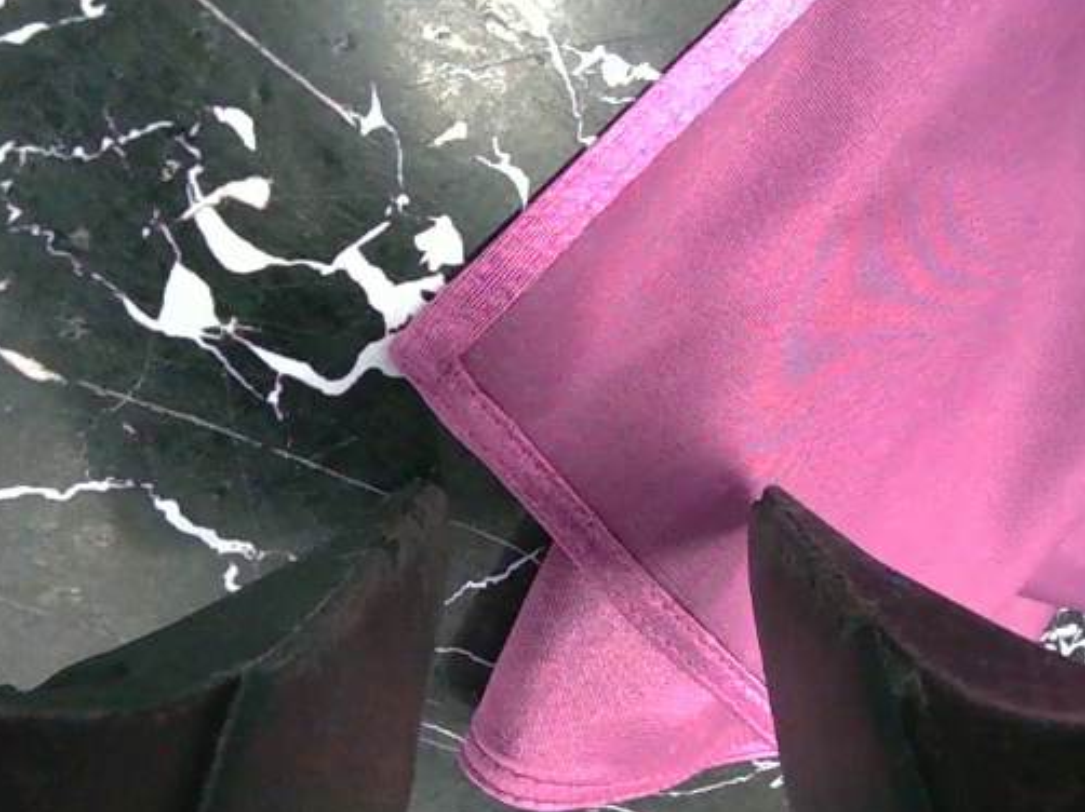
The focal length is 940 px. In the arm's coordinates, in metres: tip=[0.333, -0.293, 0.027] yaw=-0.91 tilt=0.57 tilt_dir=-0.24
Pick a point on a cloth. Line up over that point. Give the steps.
Cloth: pixel (984, 266)
Going straight down, the gripper lands at: (587, 487)
Offset right in the image ≈ 0.080 m
Offset up in the image ≈ 0.024 m
Image right, in the arm's axes = (cos(yaw), sin(yaw)) = (cos(-0.91), sin(-0.91)) = (0.614, -0.790)
Image up, in the arm's axes = (-sin(yaw), cos(yaw)) = (0.790, 0.614)
Move = offset right × image right + offset up × image up = 0.080 × (0.614, -0.790) + 0.024 × (0.790, 0.614) = (0.068, -0.048) m
Goal = tip + move = (0.333, -0.293) + (0.068, -0.048) = (0.401, -0.341) m
Distance to move = √(0.068² + (-0.048)²) = 0.083 m
Lined up already (within 0.02 m)? 0.083 ≥ 0.02, so no
